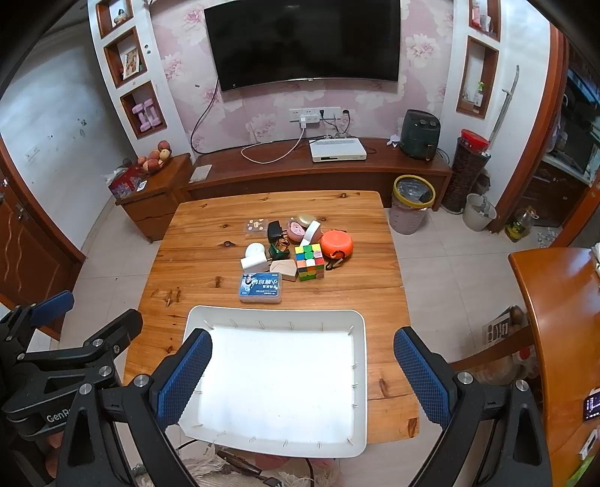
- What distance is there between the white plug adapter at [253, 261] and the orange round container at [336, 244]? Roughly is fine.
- 181 millimetres
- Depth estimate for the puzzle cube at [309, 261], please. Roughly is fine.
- 464 millimetres
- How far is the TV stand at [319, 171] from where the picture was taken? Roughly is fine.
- 1214 millimetres
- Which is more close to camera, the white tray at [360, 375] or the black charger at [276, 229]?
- the white tray
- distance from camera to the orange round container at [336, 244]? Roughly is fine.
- 492 millimetres
